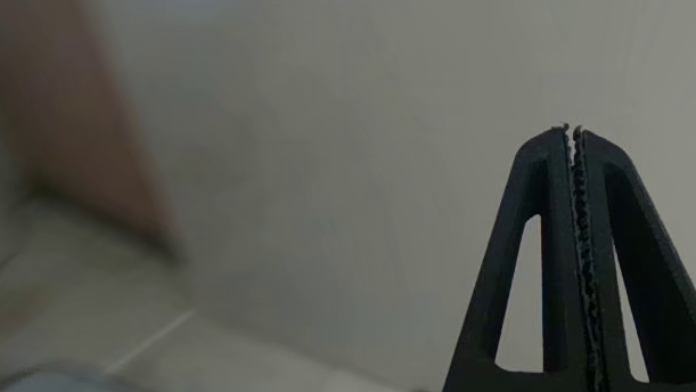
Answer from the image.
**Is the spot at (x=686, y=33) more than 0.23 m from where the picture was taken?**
yes

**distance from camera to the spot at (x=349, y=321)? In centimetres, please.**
roughly 79.1 cm

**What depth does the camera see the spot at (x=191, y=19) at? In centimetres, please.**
roughly 57.0 cm

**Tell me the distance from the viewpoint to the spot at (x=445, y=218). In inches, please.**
roughly 23.7 in

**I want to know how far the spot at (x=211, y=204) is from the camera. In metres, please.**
roughly 0.754 m

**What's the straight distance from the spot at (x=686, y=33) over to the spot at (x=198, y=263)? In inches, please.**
roughly 23.8 in

